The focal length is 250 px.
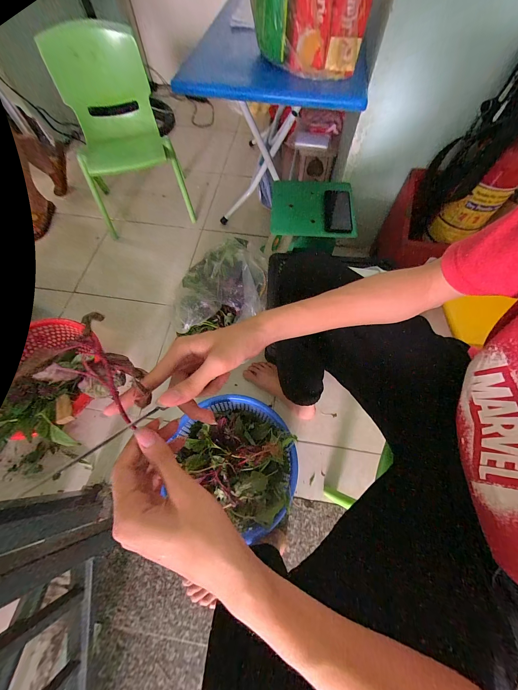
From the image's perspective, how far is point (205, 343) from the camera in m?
0.259

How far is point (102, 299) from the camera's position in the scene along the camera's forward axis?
37.67 inches

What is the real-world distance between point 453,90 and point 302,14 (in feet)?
1.868

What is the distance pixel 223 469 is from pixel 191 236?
96.9 centimetres

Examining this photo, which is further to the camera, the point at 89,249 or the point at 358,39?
the point at 89,249

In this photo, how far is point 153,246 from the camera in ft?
3.542

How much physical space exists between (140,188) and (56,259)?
49.4 centimetres

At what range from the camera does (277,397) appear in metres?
0.793

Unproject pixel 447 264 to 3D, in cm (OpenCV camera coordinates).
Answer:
(22.6, -9.7, 30.5)

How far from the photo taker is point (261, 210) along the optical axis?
3.799ft

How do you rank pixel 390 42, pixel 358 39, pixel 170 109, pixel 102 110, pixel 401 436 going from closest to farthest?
pixel 401 436, pixel 390 42, pixel 358 39, pixel 102 110, pixel 170 109

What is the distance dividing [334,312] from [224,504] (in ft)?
1.746

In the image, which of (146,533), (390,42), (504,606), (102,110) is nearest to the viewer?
(146,533)

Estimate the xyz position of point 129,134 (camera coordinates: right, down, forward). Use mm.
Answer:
(-525, -857, 1035)

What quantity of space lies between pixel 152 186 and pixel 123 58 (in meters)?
0.403

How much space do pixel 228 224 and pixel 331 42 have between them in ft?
2.115

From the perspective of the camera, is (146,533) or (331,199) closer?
(146,533)

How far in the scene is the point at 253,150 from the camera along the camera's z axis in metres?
1.432

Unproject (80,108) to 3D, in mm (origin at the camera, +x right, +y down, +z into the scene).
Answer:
(-666, -883, 949)

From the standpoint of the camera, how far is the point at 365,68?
0.723m

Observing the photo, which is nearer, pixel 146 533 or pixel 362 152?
pixel 146 533

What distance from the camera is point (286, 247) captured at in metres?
0.916

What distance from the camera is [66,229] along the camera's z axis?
116.5 cm
